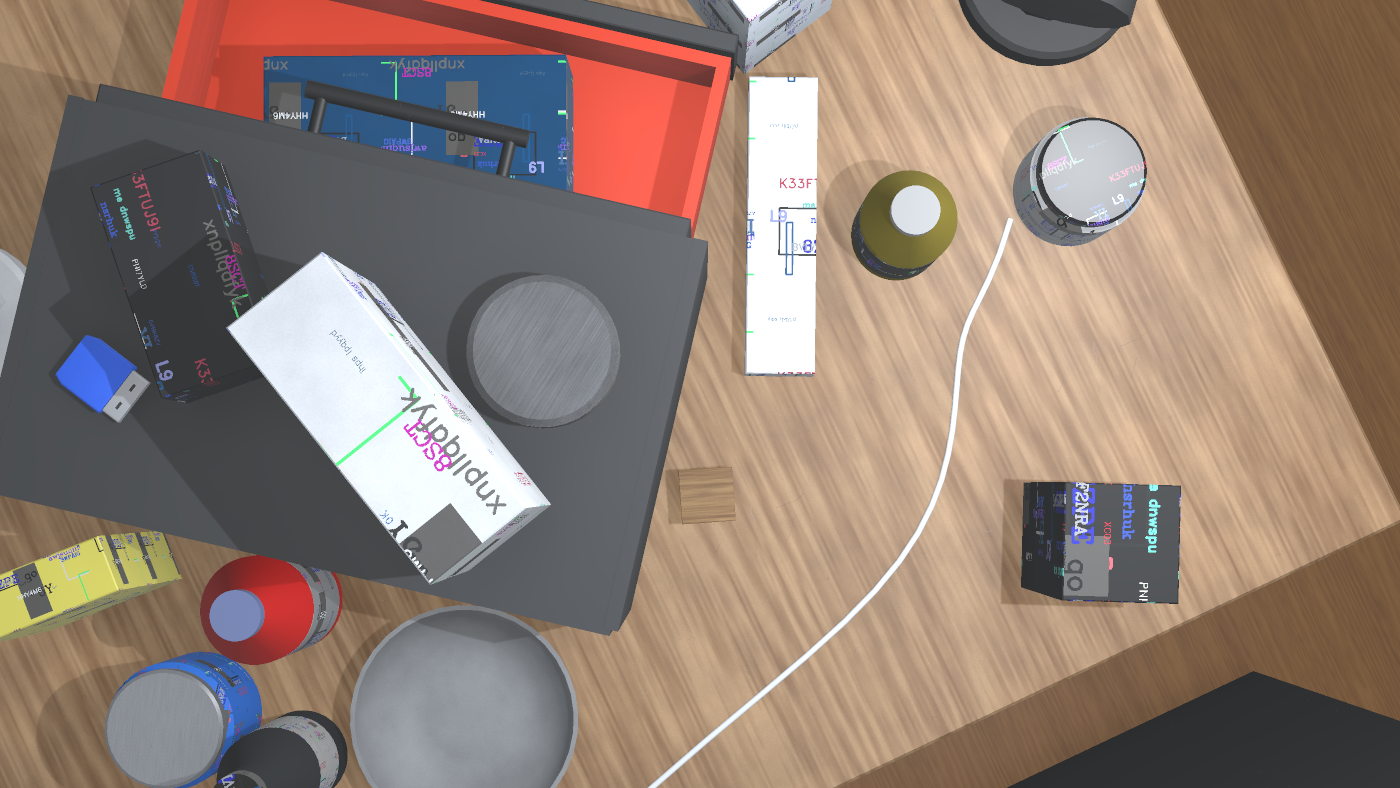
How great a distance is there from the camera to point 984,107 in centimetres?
164.6

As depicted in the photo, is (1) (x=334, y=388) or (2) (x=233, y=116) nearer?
(1) (x=334, y=388)

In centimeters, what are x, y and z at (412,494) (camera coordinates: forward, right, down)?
(119.5, -14.0, 4.9)

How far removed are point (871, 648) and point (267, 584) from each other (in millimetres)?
412

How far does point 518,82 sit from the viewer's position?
5.077 ft

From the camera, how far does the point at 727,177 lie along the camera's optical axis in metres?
1.645

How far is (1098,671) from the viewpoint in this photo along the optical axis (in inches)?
98.08

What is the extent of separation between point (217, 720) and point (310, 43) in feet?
1.494

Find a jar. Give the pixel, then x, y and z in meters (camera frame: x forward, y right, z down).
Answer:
[1080, 181], at (1.533, 0.238, -0.133)

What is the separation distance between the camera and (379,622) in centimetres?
163.4

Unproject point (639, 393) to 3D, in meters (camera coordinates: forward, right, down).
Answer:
(1.395, -0.034, 0.000)

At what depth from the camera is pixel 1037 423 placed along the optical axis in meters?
1.638

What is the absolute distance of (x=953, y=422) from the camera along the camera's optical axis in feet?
5.362

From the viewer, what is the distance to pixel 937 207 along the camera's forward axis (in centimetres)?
149.0

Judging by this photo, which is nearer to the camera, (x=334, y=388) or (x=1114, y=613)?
(x=334, y=388)

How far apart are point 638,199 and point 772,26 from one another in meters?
0.163

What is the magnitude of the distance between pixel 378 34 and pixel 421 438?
1.704 feet

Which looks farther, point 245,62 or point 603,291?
point 245,62
